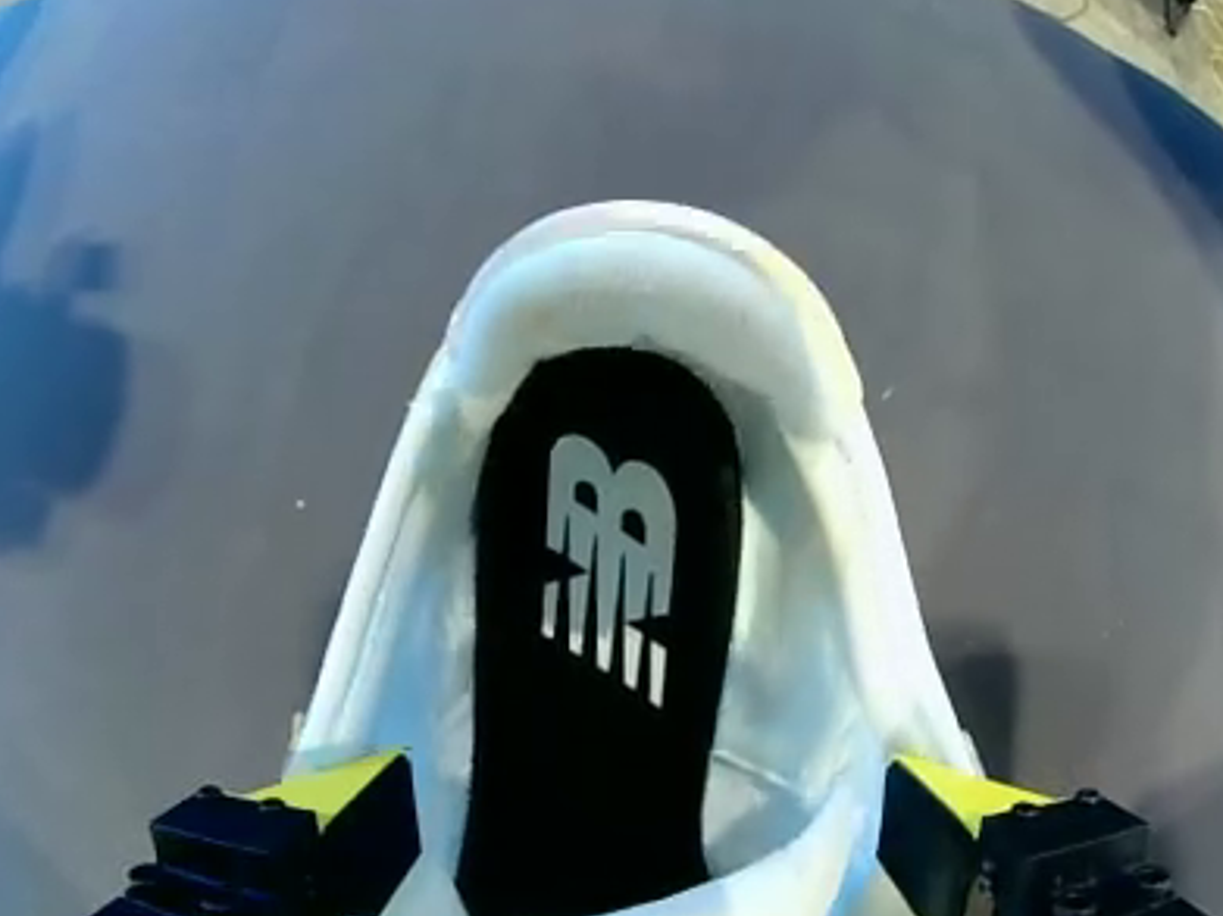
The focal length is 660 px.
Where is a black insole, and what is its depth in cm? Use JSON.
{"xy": [595, 689], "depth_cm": 14.5}
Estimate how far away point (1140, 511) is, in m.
0.194
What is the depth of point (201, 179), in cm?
19.2
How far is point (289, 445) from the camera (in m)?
0.187
